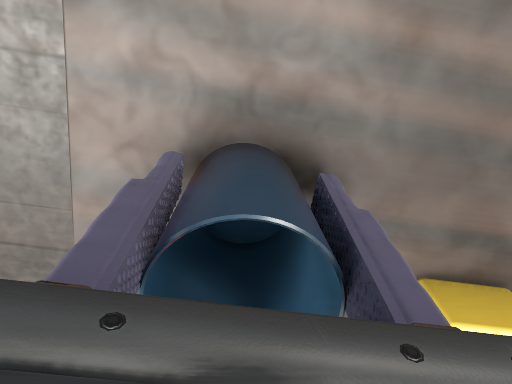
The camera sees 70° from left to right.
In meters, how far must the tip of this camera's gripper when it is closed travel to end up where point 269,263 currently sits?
0.048

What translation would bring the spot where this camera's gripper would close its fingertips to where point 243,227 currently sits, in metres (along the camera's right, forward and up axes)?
(-0.004, 0.021, -0.028)

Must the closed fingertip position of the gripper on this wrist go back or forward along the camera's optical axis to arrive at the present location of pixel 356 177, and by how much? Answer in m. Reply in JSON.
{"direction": "forward", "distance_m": 0.020}

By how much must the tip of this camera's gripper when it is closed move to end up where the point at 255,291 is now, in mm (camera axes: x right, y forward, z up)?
(4, -15, -58)

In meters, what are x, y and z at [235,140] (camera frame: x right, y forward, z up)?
(-0.012, 0.217, 0.030)

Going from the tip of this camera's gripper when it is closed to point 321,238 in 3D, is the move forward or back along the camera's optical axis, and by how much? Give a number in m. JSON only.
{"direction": "back", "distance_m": 0.078}

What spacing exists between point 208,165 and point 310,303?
0.274 ft

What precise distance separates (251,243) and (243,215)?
0.117m

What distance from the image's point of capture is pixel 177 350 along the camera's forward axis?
0.213 ft

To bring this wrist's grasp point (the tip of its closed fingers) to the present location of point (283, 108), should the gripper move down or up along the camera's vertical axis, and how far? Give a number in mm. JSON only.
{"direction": "up", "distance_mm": 42}

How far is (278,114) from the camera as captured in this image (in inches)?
8.33

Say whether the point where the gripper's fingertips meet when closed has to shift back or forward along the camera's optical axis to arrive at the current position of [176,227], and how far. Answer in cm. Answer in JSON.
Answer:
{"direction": "back", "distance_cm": 8.1}

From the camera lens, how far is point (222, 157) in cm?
19.1

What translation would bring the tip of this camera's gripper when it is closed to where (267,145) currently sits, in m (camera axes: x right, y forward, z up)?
(0.011, 0.010, 0.022)

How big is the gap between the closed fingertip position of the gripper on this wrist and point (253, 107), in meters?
0.043

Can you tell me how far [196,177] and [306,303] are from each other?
0.079 metres

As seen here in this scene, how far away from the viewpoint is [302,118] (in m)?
0.213

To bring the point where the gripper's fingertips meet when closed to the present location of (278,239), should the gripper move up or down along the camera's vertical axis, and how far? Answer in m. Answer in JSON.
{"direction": "down", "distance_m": 0.034}

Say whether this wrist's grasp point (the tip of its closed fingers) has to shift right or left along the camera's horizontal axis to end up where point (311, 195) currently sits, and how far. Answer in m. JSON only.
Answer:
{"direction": "right", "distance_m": 0.039}

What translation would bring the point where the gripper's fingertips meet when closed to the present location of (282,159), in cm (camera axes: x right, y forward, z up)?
(1.9, 0.9, 1.4)
